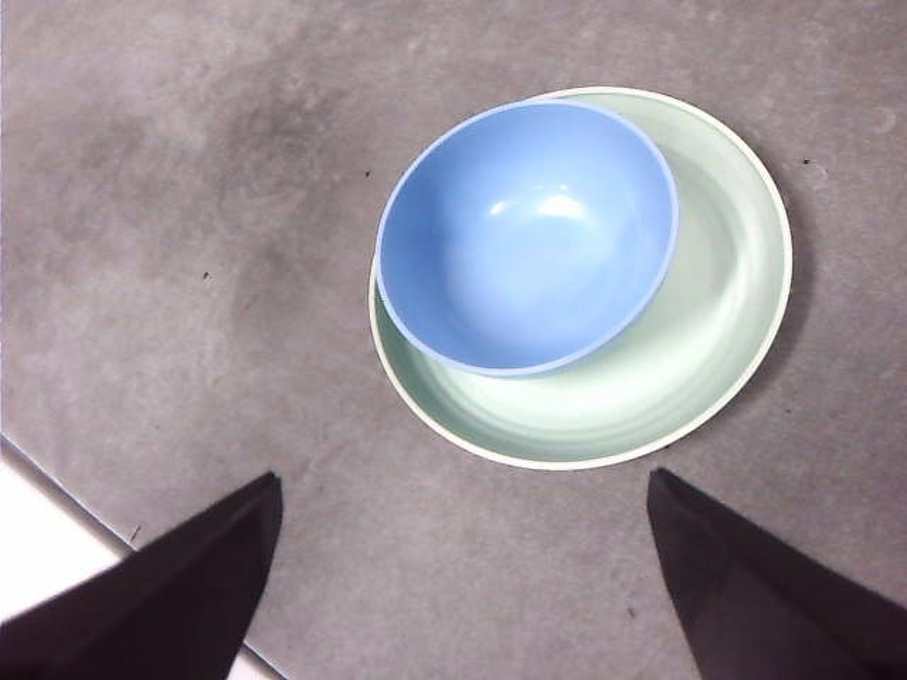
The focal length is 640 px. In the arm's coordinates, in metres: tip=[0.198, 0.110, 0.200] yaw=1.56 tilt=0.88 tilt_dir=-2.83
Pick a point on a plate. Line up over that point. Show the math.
Plate: pixel (709, 326)
Spot straight below the gripper: (608, 577)
Gap right in the picture ≈ 0.056 m
Gap up in the picture ≈ 0.107 m
Picture right, in the arm's axes = (cos(yaw), sin(yaw)) = (cos(1.56), sin(1.56)) = (0.011, 1.000)
Picture up, in the arm's axes = (-sin(yaw), cos(yaw)) = (-1.000, 0.011)
Move = gap right * picture right + gap up * picture up = 0.056 * (0.011, 1.000) + 0.107 * (-1.000, 0.011) = (-0.106, 0.057) m
Target = tip + move = (0.198, 0.110) + (-0.106, 0.057) = (0.092, 0.167) m
Length of the move = sqrt((-0.106)^2 + 0.057^2) = 0.120 m
Already lined up (within 0.02 m)? 0.120 >= 0.02, so no
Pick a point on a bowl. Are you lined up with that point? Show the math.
Bowl: pixel (525, 235)
Spot straight below the gripper: (608, 577)
Gap right in the picture ≈ -0.028 m
Gap up in the picture ≈ 0.173 m
Picture right, in the arm's axes = (cos(yaw), sin(yaw)) = (cos(1.56), sin(1.56)) = (0.011, 1.000)
Picture up, in the arm's axes = (-sin(yaw), cos(yaw)) = (-1.000, 0.011)
Move = gap right * picture right + gap up * picture up = -0.028 * (0.011, 1.000) + 0.173 * (-1.000, 0.011) = (-0.173, -0.026) m
Target = tip + move = (0.198, 0.110) + (-0.173, -0.026) = (0.025, 0.084) m
Length of the move = sqrt((-0.173)^2 + (-0.026)^2) = 0.175 m
Lined up (within 0.02 m)? 0.175 >= 0.02, so no
